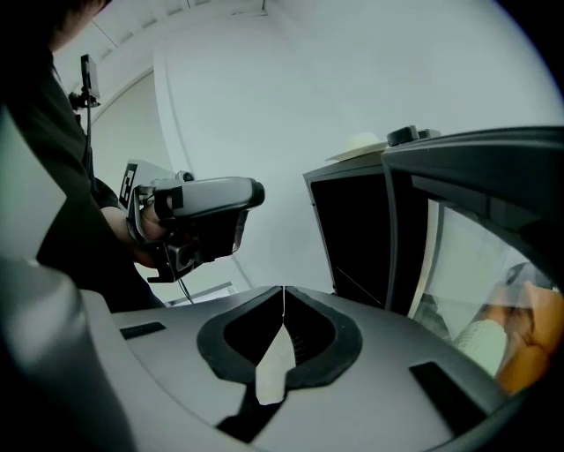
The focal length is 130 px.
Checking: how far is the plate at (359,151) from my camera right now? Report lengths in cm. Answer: 18.1
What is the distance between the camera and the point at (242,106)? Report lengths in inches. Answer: 23.5
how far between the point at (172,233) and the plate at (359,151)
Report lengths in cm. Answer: 28.7
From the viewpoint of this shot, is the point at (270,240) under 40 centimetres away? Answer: Nope
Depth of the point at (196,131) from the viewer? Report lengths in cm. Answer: 59.0
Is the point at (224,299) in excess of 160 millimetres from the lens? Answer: Nope
